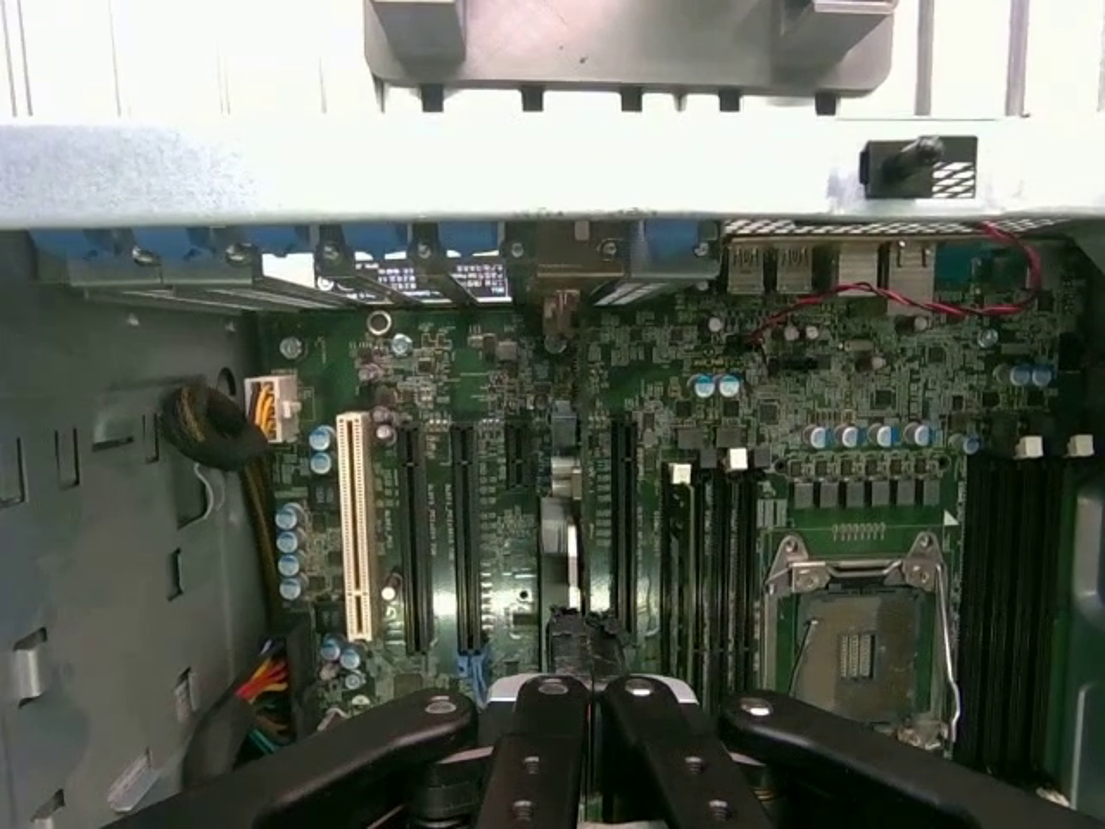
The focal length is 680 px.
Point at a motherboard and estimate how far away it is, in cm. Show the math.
Location: (731, 470)
Edge pixels: (279, 507), (970, 496)
Size in pixels = √((970 − 279)² + (507 − 496)²) = 691 px
Actual size ≈ 27.3 cm
Depth = focal length × actual size / size in pixels = 680 × 27.3 / 691 = 26.9 cm
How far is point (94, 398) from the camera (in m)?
0.169
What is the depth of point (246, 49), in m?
0.268
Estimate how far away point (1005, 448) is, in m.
0.258
